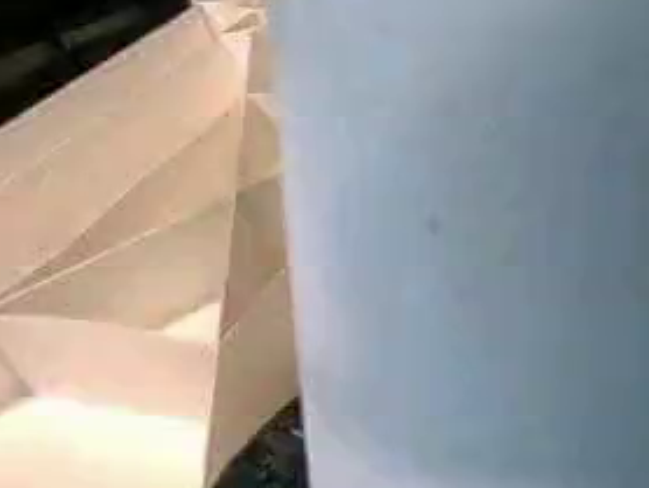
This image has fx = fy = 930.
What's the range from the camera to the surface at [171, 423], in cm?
29.8 cm

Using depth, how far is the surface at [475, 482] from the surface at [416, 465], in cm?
0.4 cm

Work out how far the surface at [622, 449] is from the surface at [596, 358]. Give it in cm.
0.6 cm

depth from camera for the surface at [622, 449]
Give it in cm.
4.7 cm

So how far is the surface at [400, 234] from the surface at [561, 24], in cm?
1.4 cm

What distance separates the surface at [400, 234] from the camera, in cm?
4.9 cm

